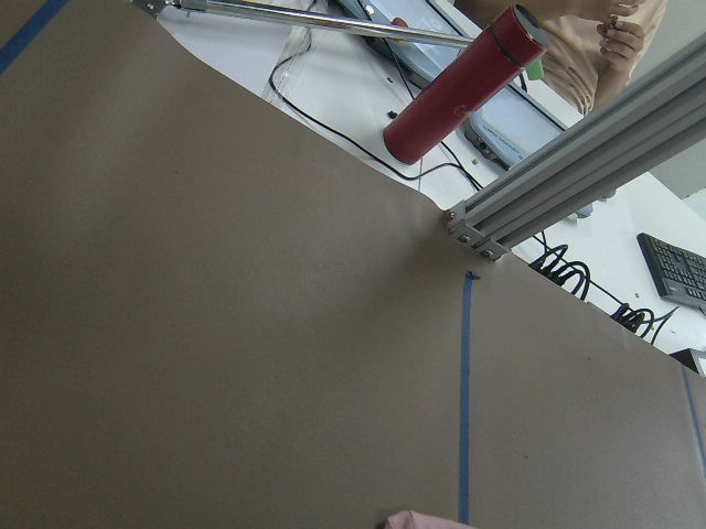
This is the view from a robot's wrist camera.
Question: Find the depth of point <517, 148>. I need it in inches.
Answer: About 33.8 inches.

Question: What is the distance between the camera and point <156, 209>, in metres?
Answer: Around 0.338 metres.

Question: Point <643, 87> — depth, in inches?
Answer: Around 14.5 inches.

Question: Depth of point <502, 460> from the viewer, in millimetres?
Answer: It's roughly 421 millimetres from the lens.

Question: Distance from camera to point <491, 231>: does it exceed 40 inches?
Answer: No

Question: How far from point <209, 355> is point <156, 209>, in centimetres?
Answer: That's roughly 10.4 centimetres.

